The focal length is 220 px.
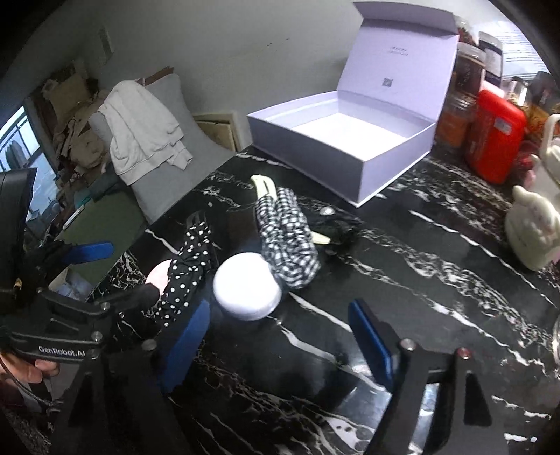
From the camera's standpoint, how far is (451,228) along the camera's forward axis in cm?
18.9

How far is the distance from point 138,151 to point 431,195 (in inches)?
34.89

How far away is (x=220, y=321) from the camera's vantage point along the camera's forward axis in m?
0.17

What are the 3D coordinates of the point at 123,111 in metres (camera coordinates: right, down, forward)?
(-0.591, -0.500, 0.549)

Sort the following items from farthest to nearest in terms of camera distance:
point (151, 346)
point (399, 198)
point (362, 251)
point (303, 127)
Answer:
point (303, 127) > point (399, 198) > point (362, 251) > point (151, 346)

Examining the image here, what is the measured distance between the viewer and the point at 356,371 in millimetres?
129

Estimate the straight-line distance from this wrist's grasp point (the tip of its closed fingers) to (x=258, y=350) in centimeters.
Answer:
5.3

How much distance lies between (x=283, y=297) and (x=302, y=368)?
2.40 inches

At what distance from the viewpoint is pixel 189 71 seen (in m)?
0.72

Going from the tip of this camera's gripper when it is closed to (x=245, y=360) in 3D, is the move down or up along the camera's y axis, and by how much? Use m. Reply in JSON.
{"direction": "down", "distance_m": 0.053}

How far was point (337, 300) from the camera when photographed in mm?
166

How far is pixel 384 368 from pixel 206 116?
1.14 meters

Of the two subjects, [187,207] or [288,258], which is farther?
[187,207]

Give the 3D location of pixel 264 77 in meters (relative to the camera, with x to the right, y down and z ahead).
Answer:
(-0.047, -0.576, 0.594)

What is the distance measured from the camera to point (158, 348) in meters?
0.07

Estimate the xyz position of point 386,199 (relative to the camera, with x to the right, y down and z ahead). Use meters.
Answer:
(0.128, -0.051, 0.229)

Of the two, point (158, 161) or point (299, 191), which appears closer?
point (299, 191)

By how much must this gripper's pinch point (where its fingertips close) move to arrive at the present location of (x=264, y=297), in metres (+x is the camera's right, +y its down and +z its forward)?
(-0.011, 0.001, 0.013)

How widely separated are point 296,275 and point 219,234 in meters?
0.12

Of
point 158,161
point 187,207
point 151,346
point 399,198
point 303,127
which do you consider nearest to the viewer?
point 151,346

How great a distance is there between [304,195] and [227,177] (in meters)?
0.12

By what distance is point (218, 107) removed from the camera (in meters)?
0.82

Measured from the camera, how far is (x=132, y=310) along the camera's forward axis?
0.11m

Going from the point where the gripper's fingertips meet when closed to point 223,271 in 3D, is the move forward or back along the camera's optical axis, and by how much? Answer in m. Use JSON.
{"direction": "forward", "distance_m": 0.026}

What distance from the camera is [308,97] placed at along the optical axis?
1.127 ft

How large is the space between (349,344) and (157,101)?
1010 millimetres

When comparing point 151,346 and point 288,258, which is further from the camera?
point 288,258
